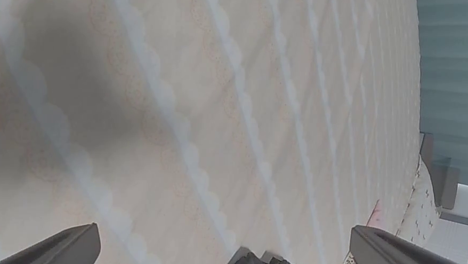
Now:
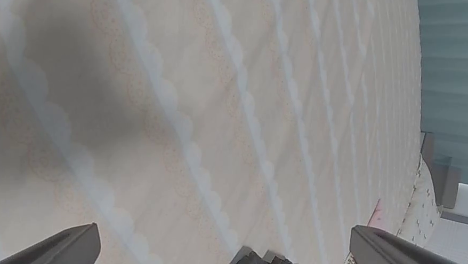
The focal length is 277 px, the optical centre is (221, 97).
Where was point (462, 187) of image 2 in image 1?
[461, 188]
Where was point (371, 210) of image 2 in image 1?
[370, 211]
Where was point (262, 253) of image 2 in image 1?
[260, 254]
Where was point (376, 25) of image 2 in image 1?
[374, 26]
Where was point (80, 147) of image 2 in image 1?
[79, 148]
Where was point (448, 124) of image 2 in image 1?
[447, 125]
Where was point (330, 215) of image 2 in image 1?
[329, 216]
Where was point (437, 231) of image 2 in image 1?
[436, 232]
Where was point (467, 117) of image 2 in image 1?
[466, 118]
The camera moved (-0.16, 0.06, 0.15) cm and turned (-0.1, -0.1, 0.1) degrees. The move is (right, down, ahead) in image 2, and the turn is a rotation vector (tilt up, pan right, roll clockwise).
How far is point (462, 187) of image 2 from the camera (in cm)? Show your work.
Same point in image 1: (461, 188)
Lens distortion: too large to triangulate
Estimated depth ≈ 143.8 cm
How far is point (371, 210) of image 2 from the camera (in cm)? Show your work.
Same point in image 1: (370, 211)
Lens distortion: too large to triangulate
Estimated depth ≈ 66.6 cm
